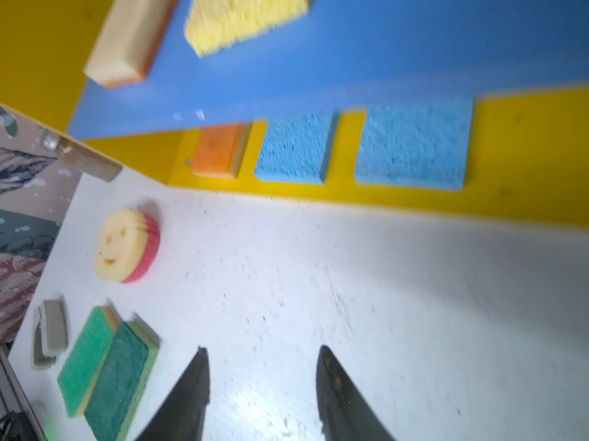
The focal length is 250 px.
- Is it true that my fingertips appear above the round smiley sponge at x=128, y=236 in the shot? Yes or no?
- no
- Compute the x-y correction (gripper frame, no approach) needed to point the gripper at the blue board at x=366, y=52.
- 0.042 m right, then 0.098 m up
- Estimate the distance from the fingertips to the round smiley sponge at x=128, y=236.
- 0.308 m
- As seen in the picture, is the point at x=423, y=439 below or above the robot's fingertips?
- below
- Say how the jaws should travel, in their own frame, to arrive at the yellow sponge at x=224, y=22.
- 0.019 m left, then 0.115 m up, then 0.103 m forward
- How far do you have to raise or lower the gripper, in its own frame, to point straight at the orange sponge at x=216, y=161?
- 0.010 m up
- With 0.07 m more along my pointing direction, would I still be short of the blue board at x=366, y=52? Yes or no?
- no
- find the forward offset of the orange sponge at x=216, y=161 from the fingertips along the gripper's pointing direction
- 0.231 m
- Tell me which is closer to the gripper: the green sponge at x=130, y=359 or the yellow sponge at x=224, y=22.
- the yellow sponge
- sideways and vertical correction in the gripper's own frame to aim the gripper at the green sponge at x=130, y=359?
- 0.158 m left, then 0.191 m down
